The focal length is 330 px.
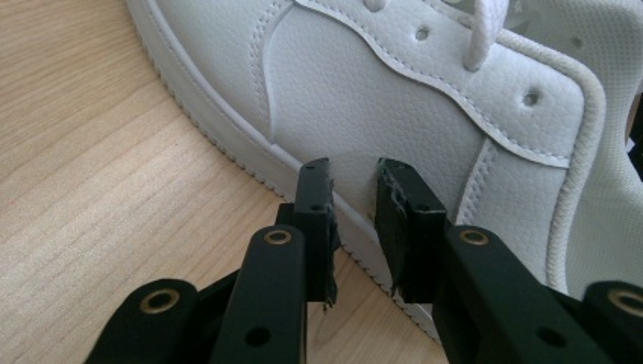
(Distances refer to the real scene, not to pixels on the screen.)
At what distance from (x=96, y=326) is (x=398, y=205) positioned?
10.9 cm

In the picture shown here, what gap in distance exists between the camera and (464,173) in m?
0.09

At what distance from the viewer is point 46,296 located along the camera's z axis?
108 mm

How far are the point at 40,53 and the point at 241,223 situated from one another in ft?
0.34

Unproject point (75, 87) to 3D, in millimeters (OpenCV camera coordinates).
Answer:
(-97, -38, 129)

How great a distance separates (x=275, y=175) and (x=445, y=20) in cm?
8.0

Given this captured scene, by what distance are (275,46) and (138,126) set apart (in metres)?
0.07

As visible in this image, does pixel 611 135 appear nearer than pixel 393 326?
Yes

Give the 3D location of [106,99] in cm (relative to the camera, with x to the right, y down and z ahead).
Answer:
(-8.7, -3.3, 13.2)

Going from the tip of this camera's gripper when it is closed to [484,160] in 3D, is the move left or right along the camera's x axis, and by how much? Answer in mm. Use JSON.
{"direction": "right", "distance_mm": 32}

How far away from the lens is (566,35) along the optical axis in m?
0.10

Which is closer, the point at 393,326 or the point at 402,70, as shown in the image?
the point at 402,70

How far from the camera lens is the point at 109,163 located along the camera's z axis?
126 millimetres

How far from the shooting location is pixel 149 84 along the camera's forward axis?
140mm

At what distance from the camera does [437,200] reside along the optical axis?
0.07m

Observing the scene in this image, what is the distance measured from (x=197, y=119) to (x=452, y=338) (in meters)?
0.12

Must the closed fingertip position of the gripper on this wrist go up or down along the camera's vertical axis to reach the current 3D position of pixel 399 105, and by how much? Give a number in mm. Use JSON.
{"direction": "up", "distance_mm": 24}

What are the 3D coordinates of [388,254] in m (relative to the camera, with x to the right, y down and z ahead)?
(0.018, 0.019, 0.086)

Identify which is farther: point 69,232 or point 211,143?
point 211,143

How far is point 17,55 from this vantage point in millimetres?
124

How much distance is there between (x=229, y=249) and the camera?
13.3 centimetres

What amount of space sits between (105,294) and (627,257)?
203 mm

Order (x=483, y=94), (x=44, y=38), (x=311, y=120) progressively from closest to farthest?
(x=483, y=94) < (x=311, y=120) < (x=44, y=38)

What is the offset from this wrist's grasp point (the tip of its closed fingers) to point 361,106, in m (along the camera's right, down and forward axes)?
(0.002, -0.025, -0.012)

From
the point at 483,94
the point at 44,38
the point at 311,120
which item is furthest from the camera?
the point at 44,38

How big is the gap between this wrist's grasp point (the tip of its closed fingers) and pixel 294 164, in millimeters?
23

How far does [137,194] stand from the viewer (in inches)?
4.97
